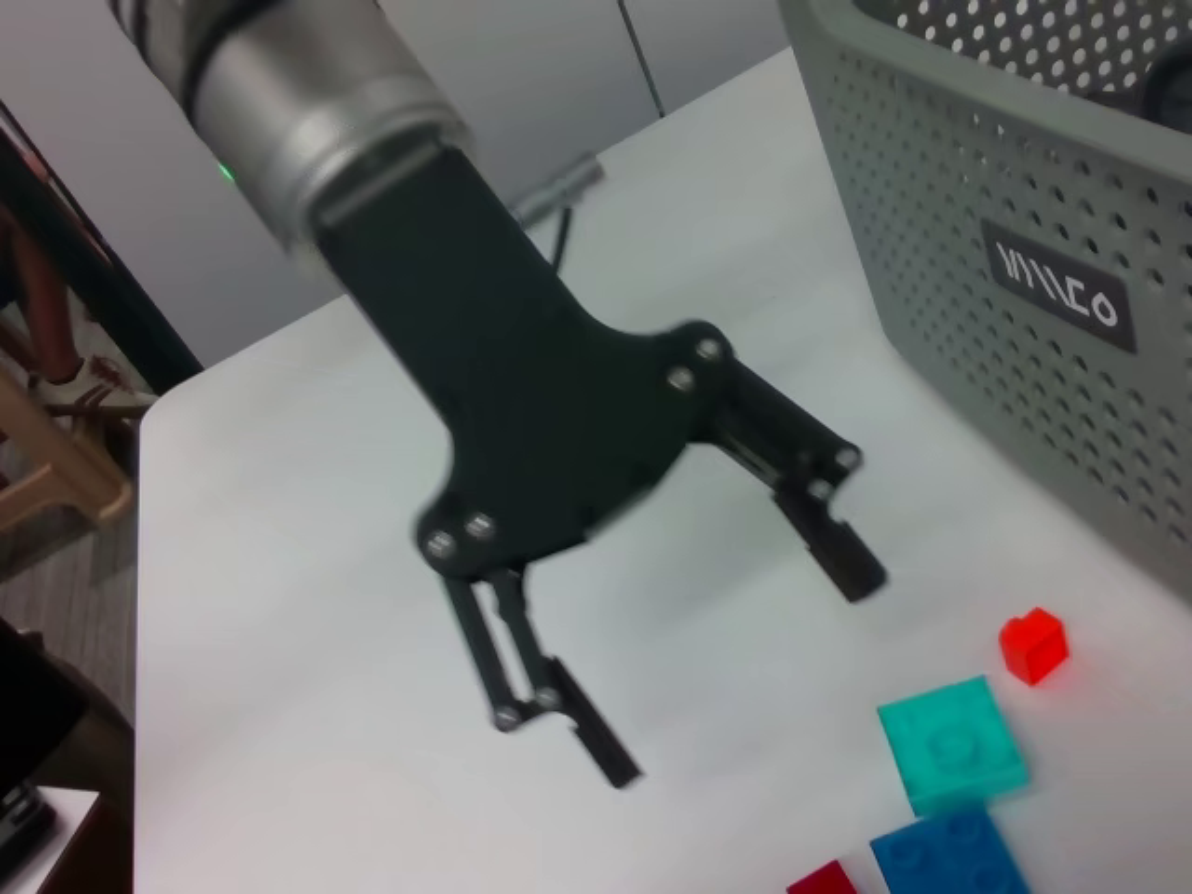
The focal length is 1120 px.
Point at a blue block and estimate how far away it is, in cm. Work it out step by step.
Position in the image: (954, 852)
Opposite edges: (874, 851), (1006, 851)
Size in the image = 1006 - 874 = 132 px
Physical size ~ 3.3 cm
Distance = focal length * physical size / size in the image = 1120 * 3.3 / 132 = 28.0 cm
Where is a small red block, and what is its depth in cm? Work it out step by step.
Position in the image: (1032, 641)
Opposite edges: (1008, 666), (1058, 622)
Size in the image = sqrt((1058 - 1008)**2 + (666 - 622)**2) = 67 px
Physical size ~ 1.9 cm
Distance = focal length * physical size / size in the image = 1120 * 1.9 / 67 = 31.8 cm
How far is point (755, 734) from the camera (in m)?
0.350
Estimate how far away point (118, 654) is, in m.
1.899
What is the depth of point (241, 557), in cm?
53.3
